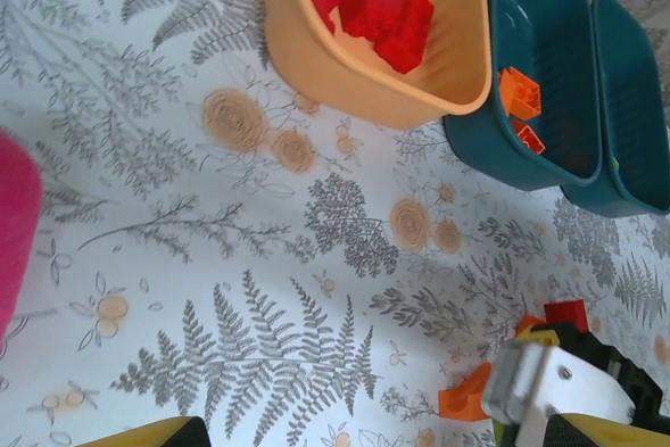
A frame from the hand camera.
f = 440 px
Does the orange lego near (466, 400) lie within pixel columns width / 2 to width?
Yes.

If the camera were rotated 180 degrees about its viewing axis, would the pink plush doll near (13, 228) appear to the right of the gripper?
Yes.

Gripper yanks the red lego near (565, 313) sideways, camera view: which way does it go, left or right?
Left.

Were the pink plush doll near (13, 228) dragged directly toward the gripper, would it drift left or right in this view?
Right.

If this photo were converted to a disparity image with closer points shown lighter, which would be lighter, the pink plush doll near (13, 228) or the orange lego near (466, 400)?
The pink plush doll.

